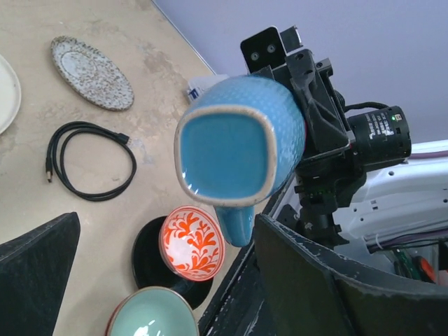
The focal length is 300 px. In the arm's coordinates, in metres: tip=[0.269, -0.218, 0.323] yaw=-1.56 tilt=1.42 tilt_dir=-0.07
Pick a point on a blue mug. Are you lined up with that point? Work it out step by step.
Blue mug: pixel (241, 129)
Going straight down, the gripper lands at: (45, 301)
Offset right in the picture ≈ 0.015 m
Offset up in the picture ≈ 0.032 m
Picture right, in the arm's axes = (cos(yaw), sin(yaw)) = (cos(-1.56), sin(-1.56)) = (0.011, -1.000)
Picture up, in the arm's axes = (-sin(yaw), cos(yaw)) = (1.000, 0.011)
Move = offset right × picture right + offset up × picture up = 0.015 × (0.011, -1.000) + 0.032 × (1.000, 0.011) = (0.032, -0.015) m
New position = tip + move = (0.269, -0.218) + (0.032, -0.015) = (0.301, -0.233) m
Length of the move = √(0.032² + (-0.015)²) = 0.035 m
Lined up (within 0.02 m)? 0.035 ≥ 0.02, so no
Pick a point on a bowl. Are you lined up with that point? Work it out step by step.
Bowl: pixel (155, 313)
Going straight down, the gripper lands at: (45, 301)
Offset right in the picture ≈ 0.130 m
Offset up in the picture ≈ -0.010 m
Picture right, in the arm's axes = (cos(yaw), sin(yaw)) = (cos(-1.56), sin(-1.56)) = (0.011, -1.000)
Picture up, in the arm's axes = (-sin(yaw), cos(yaw)) = (1.000, 0.011)
Move = offset right × picture right + offset up × picture up = 0.130 × (0.011, -1.000) + (-0.010) × (1.000, 0.011) = (-0.009, -0.130) m
New position = tip + move = (0.269, -0.218) + (-0.009, -0.130) = (0.260, -0.348) m
Length of the move = √((-0.009)² + (-0.130)²) = 0.130 m
Lined up (within 0.02 m)? 0.130 ≥ 0.02, so no
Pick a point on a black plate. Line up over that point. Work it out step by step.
Black plate: pixel (152, 273)
Going straight down, the gripper lands at: (45, 301)
Offset right in the picture ≈ 0.141 m
Offset up in the picture ≈ 0.048 m
Picture right, in the arm's axes = (cos(yaw), sin(yaw)) = (cos(-1.56), sin(-1.56)) = (0.011, -1.000)
Picture up, in the arm's axes = (-sin(yaw), cos(yaw)) = (1.000, 0.011)
Move = offset right × picture right + offset up × picture up = 0.141 × (0.011, -1.000) + 0.048 × (1.000, 0.011) = (0.050, -0.140) m
New position = tip + move = (0.269, -0.218) + (0.050, -0.140) = (0.319, -0.358) m
Length of the move = √(0.050² + (-0.140)²) = 0.149 m
Lined up before the move (within 0.02 m)? 0.149 ≥ 0.02, so no
